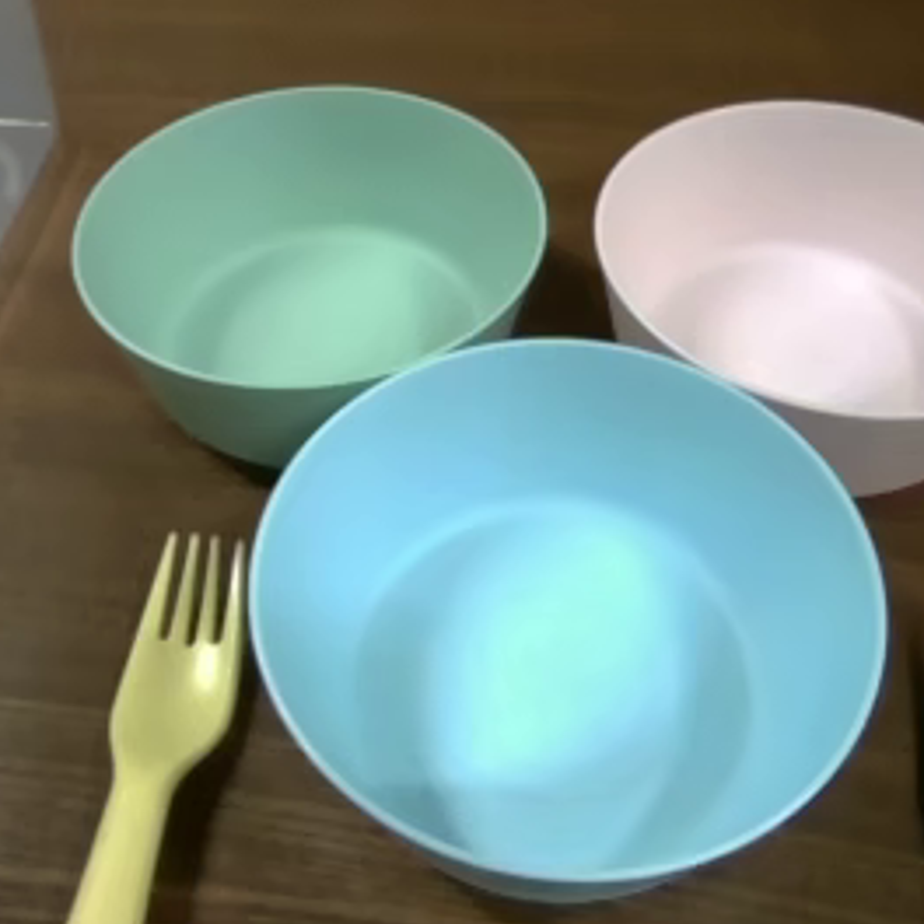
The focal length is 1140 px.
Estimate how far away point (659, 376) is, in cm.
25.3
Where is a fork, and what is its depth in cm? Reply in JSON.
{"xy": [173, 701], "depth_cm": 23.9}
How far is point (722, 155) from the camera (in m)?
0.322
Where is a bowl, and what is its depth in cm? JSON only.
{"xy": [568, 586], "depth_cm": 26.4}
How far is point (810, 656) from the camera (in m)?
0.226
